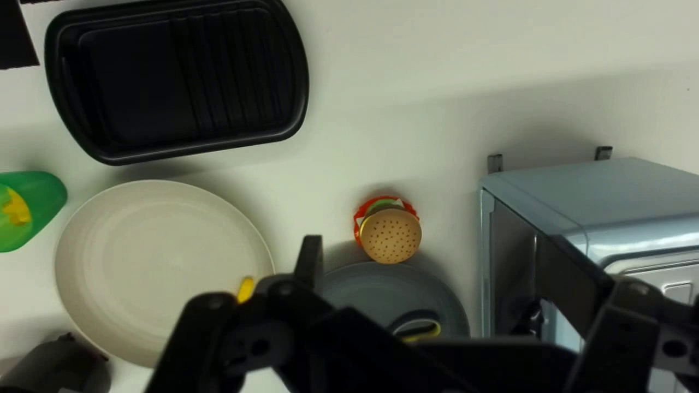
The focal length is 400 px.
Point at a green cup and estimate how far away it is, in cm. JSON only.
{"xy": [49, 200], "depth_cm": 42.9}
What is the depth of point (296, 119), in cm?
42.7
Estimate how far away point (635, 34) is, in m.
0.448
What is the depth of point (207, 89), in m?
0.430
